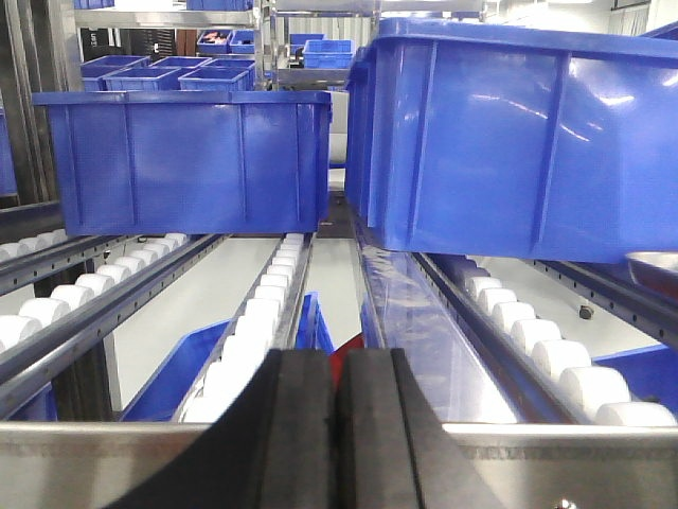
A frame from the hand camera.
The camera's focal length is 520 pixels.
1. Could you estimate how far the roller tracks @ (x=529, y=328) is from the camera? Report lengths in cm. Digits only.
31.8
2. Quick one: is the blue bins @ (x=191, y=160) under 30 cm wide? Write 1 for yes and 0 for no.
1
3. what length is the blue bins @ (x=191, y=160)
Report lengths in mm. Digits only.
320
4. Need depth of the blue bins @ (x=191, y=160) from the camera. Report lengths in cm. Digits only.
61.5
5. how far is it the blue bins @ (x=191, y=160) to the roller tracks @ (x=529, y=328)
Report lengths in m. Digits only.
0.431
